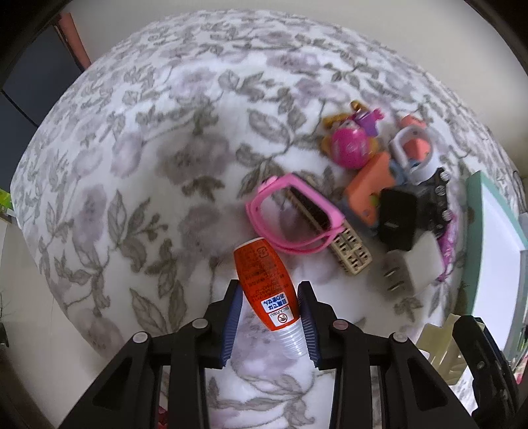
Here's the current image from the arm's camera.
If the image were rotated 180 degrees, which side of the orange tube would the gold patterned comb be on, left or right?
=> left
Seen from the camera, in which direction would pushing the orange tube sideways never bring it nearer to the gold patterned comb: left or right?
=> left
